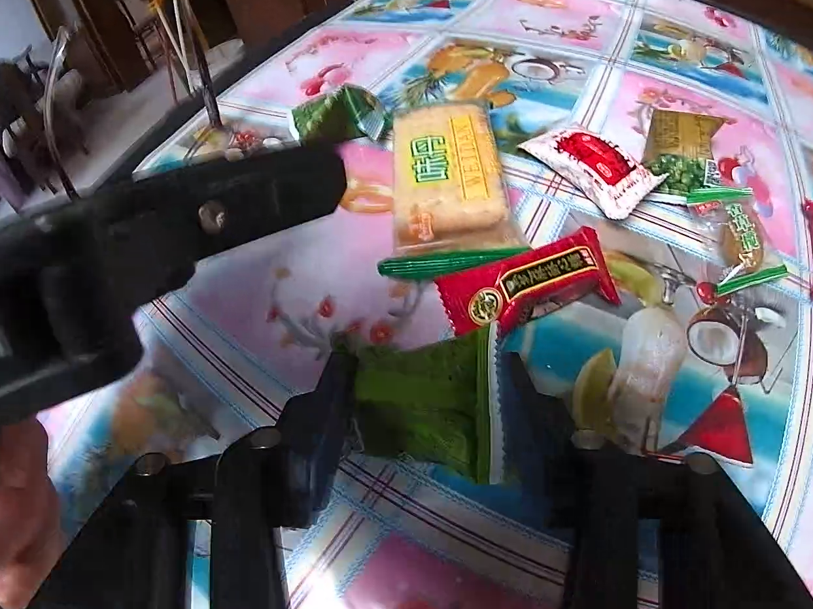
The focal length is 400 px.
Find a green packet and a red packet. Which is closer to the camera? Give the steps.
Green packet: pixel (346, 114), depth: about 20.7 cm
Red packet: pixel (513, 291), depth: about 13.8 cm
Comparison: 13.8 < 20.7
Answer: red packet
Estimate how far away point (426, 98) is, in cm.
24.3
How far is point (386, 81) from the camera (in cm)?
26.5
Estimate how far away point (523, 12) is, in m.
0.318
